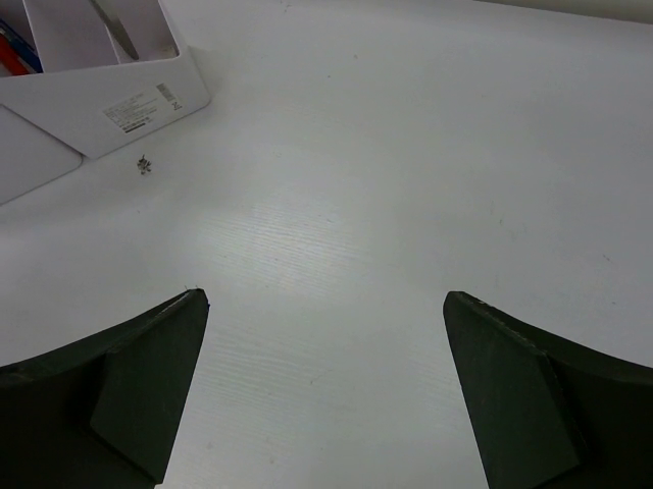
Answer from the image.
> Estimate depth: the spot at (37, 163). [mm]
roughly 383 millimeters
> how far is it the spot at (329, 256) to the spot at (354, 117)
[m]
roughly 0.140 meters
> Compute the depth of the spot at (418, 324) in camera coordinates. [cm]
roughly 33.3 centimeters
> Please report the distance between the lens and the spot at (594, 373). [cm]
roughly 7.0 centimeters
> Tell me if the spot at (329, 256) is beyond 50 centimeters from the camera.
no
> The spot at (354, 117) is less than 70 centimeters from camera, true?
yes
